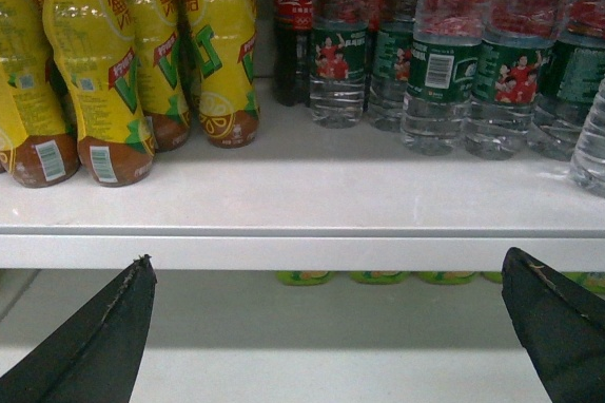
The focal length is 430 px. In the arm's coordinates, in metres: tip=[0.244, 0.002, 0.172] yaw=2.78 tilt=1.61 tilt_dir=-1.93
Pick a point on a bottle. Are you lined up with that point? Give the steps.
Bottle: pixel (452, 4)
Going straight down, the gripper lands: below the image
Error right in the image ≈ 0.143 m
Error up in the image ≈ 0.331 m
Image right, in the arm's axes = (cos(yaw), sin(yaw)) = (cos(2.78), sin(2.78)) = (-0.935, 0.354)
Image up, in the arm's axes = (-sin(yaw), cos(yaw)) = (-0.354, -0.935)
Move = error right × image right + error up × image up = 0.143 × (-0.935, 0.354) + 0.331 × (-0.354, -0.935) = (-0.251, -0.259) m
Goal = tip + move = (0.244, 0.002) + (-0.251, -0.259) = (-0.007, -0.257) m
Distance to move = √((-0.251)² + (-0.259)²) = 0.361 m
Lined up (within 0.02 m)? 0.361 ≥ 0.02, so no
